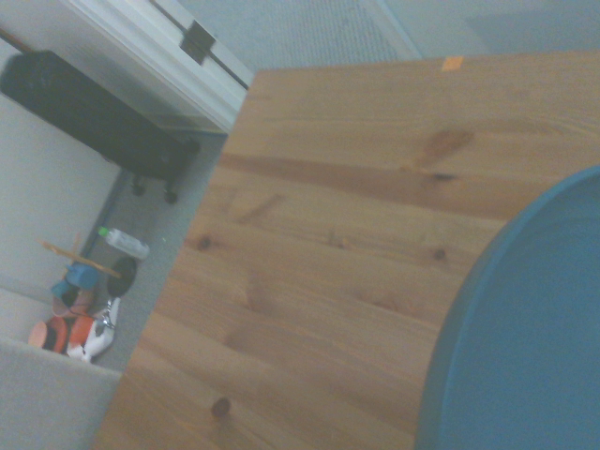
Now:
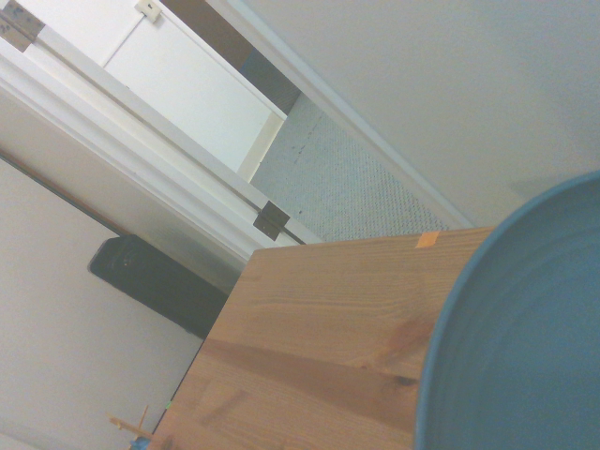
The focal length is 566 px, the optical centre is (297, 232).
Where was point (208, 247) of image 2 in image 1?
[128, 69]
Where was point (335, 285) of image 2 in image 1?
[361, 105]
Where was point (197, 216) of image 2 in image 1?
[121, 34]
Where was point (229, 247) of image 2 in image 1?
[154, 71]
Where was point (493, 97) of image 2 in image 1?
out of view
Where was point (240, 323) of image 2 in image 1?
[258, 139]
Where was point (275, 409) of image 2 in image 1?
[317, 205]
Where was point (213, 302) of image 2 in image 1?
[136, 127]
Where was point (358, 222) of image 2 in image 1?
[282, 49]
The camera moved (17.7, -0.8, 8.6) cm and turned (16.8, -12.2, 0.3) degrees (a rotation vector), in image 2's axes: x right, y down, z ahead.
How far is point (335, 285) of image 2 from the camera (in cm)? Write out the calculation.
Same point in image 1: (361, 105)
Lens distortion: small
With the camera's turn undone = (361, 105) rotated by (-16.8, 12.2, -0.3) degrees = (486, 271)
Parallax in x = 486 - 335 = 151 px
Pixels from centre = 486 - 297 = 189 px
Depth = (focal length * move right - pixels from centre * move ahead) / parallax = (566 * 17.7 - 189 * 8.6) / 151 = (10018.2 - 1625.4) / 151 = 8392.8 / 151 = 55.6 cm
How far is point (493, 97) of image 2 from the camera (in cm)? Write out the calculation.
Same point in image 1: out of view, so can't triangulate
Depth by eye ≈ 73.8 cm
